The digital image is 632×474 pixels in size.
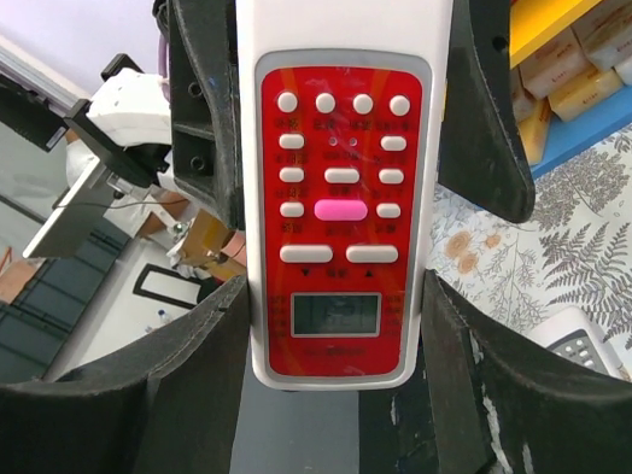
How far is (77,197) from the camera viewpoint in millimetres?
996

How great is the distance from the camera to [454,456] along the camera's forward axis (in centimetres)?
10.2

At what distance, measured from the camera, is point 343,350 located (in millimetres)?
143

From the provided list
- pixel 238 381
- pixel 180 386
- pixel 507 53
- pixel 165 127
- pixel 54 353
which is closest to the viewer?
pixel 180 386

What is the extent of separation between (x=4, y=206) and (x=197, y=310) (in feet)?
9.540

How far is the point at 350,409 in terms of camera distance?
572 millimetres

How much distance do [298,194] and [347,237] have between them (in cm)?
1.8

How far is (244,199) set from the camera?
13.6 cm

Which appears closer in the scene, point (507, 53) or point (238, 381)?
point (238, 381)

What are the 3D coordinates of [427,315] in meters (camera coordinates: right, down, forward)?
(0.031, 0.022, 0.131)

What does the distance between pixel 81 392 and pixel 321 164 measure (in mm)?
82

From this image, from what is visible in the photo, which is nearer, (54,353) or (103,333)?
(54,353)

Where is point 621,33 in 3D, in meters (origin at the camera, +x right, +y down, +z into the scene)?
(0.302, -0.201, 0.441)

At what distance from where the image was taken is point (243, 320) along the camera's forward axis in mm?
127

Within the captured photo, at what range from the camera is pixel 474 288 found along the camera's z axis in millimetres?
513

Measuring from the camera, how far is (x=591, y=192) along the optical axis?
0.453 meters

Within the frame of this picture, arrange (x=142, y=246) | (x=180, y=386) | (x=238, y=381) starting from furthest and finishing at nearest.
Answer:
1. (x=142, y=246)
2. (x=238, y=381)
3. (x=180, y=386)

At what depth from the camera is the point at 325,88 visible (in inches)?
4.58

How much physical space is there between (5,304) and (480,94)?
2520 mm

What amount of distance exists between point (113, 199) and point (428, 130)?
1.139 meters

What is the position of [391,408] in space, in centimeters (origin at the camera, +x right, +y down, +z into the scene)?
(8.3, 18.7, 51.7)

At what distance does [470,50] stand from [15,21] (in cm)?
84.5

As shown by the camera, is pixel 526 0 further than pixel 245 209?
Yes
